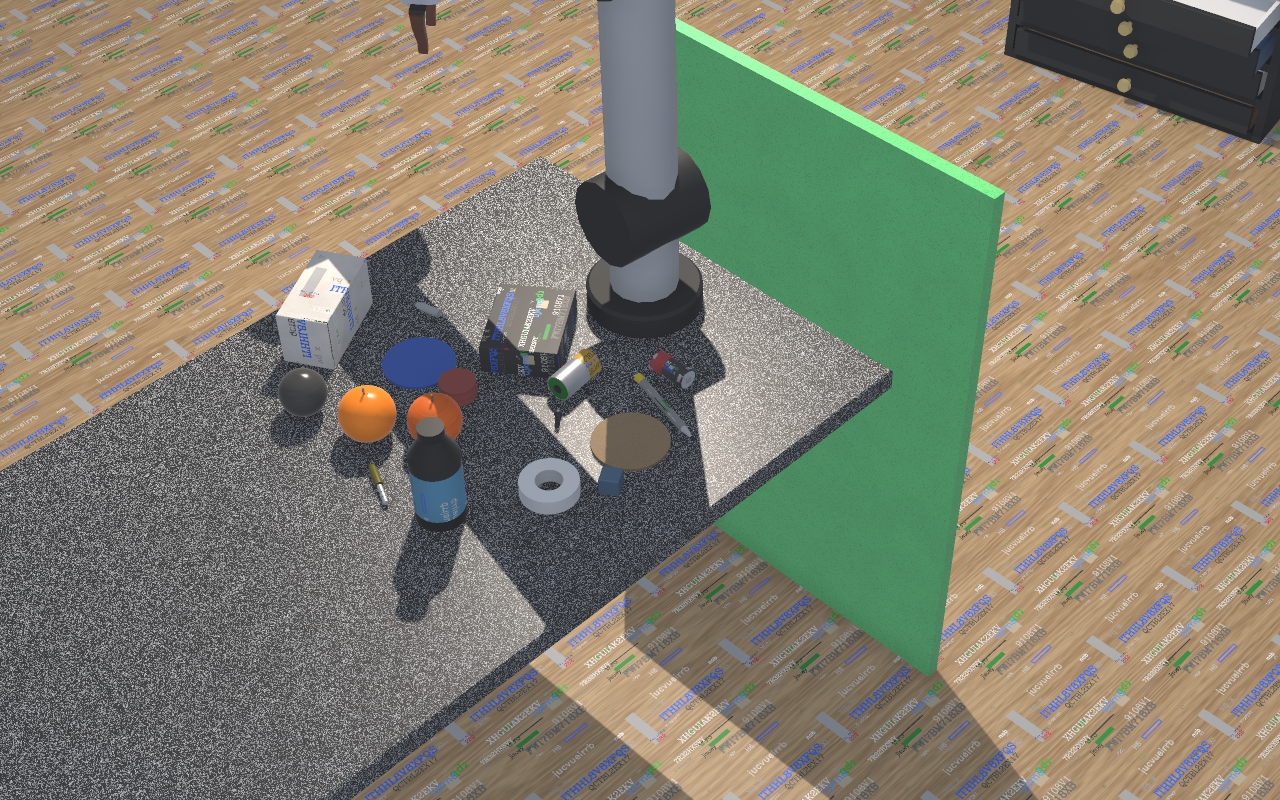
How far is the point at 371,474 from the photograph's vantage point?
83.61 inches

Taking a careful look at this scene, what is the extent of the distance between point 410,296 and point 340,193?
138.3 cm

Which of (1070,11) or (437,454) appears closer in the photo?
(437,454)

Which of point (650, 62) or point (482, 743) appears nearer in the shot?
point (650, 62)

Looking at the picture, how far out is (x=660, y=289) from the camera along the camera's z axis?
2281mm

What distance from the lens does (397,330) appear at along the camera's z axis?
2312mm

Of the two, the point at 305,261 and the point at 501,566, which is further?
the point at 305,261

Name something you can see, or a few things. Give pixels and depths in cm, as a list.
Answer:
- box (324, 309): 223.0 cm

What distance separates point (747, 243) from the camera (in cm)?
258.5

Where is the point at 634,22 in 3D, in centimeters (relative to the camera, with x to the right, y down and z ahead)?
(-0.6, -40.3, 202.1)

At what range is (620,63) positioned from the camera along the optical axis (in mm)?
2061

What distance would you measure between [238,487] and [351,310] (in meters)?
0.279

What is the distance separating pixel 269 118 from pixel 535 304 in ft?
5.803

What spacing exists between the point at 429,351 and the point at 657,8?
0.519 metres

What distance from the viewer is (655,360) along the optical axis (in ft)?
7.319

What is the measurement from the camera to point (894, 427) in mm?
2553

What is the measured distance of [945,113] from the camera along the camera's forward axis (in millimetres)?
3838

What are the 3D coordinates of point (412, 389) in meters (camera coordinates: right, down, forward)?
(-0.268, -0.012, 2.234)
